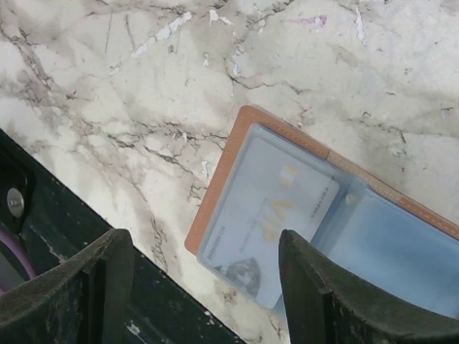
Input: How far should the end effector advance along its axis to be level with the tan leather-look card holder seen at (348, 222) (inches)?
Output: Approximately 1.5 inches.
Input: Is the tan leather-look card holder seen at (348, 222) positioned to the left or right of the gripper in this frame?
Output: Hmm, right.
